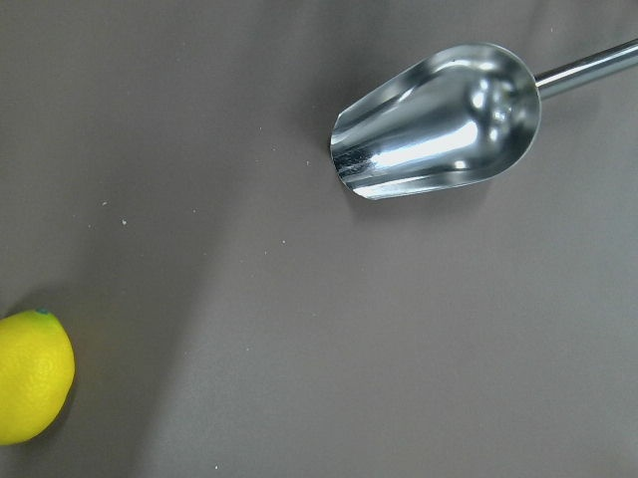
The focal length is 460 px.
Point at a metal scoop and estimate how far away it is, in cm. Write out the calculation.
Position in the image: (440, 119)
Edge pixels: (457, 46), (515, 163)
Size in the image = √((515 − 457)² + (163 − 46)²) = 131 px
Physical size ≈ 9.2 cm
Distance = focal length × physical size / size in the image = 460 × 9.2 / 131 = 32.3 cm
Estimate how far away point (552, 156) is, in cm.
36.5
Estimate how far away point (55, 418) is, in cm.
33.7
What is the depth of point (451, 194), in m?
0.359
